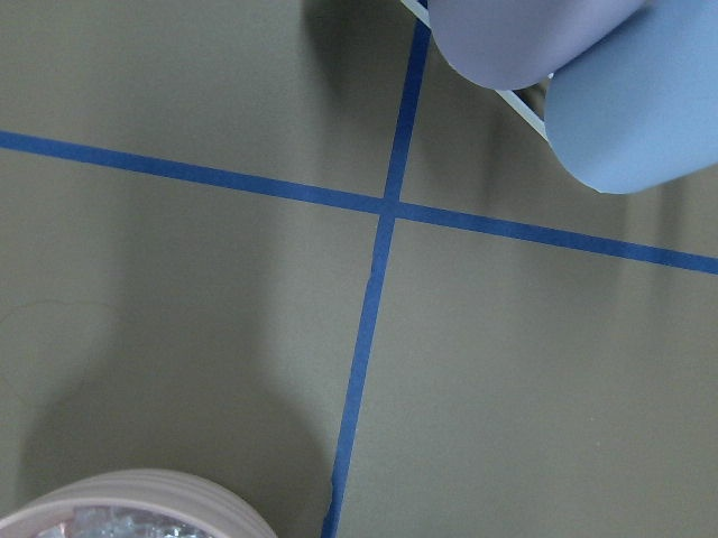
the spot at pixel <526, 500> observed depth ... 34.3 cm
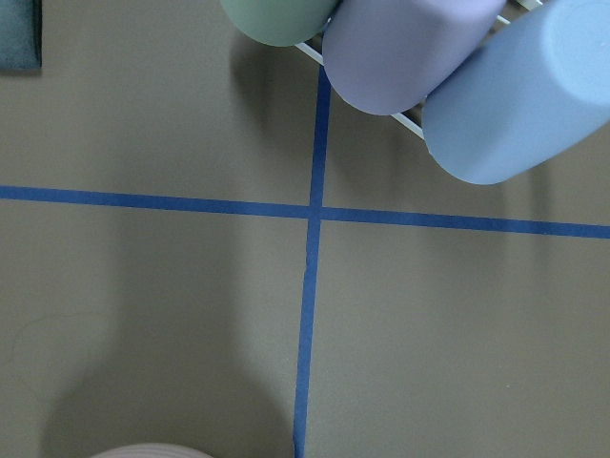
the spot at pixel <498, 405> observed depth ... 35.1 cm
